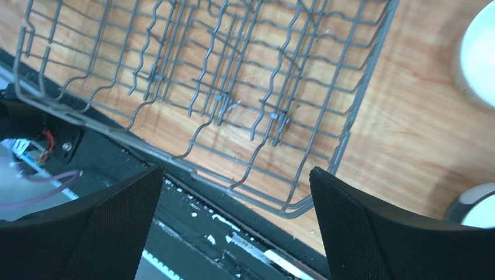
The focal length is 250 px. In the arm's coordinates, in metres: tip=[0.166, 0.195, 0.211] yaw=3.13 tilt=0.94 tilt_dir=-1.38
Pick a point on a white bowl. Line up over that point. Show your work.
White bowl: at (473, 65)
Spot straight below the gripper: (281, 159)
Error right in the image ≈ 0.187 m
Error up in the image ≈ 0.090 m
Image right, in the arm's axes = (cos(yaw), sin(yaw)) = (cos(3.13), sin(3.13)) = (-1.000, 0.012)
Image up, in the arm's axes = (-sin(yaw), cos(yaw)) = (-0.012, -1.000)
Move = error right · image right + error up · image up = 0.187 · (-1.000, 0.012) + 0.090 · (-0.012, -1.000) = (-0.188, -0.088) m
New position = tip + move = (0.166, 0.195) + (-0.188, -0.088) = (-0.022, 0.107) m
Distance to move = √((-0.188)² + (-0.088)²) = 0.208 m
Already lined up (within 0.02 m)? 0.208 ≥ 0.02, so no
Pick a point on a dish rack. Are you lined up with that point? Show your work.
Dish rack: at (231, 79)
Spot straight below the gripper: (281, 159)
Error right in the image ≈ -0.068 m
Error up in the image ≈ 0.113 m
Image right, in the arm's axes = (cos(yaw), sin(yaw)) = (cos(3.13), sin(3.13)) = (-1.000, 0.012)
Image up, in the arm's axes = (-sin(yaw), cos(yaw)) = (-0.012, -1.000)
Move = error right · image right + error up · image up = -0.068 · (-1.000, 0.012) + 0.113 · (-0.012, -1.000) = (0.067, -0.114) m
New position = tip + move = (0.166, 0.195) + (0.067, -0.114) = (0.233, 0.081) m
Distance to move = √(0.067² + (-0.114)²) = 0.132 m
Lined up (within 0.02 m)? 0.132 ≥ 0.02, so no
